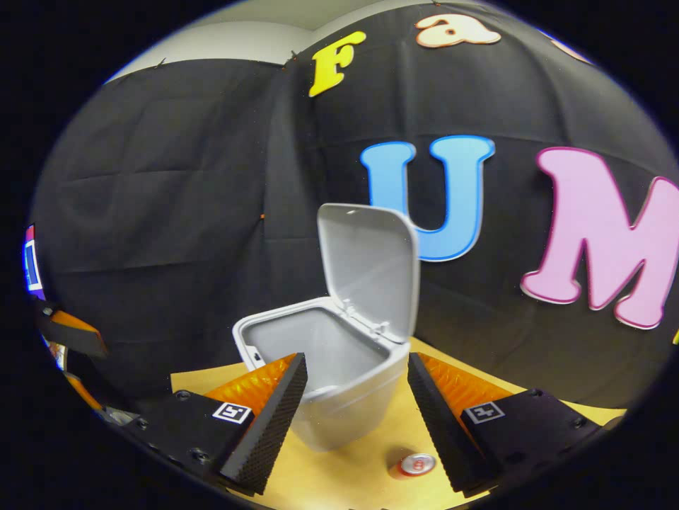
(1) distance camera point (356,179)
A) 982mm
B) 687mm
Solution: B
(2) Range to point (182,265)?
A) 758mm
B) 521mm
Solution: A
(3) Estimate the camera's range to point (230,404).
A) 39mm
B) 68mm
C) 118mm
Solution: B
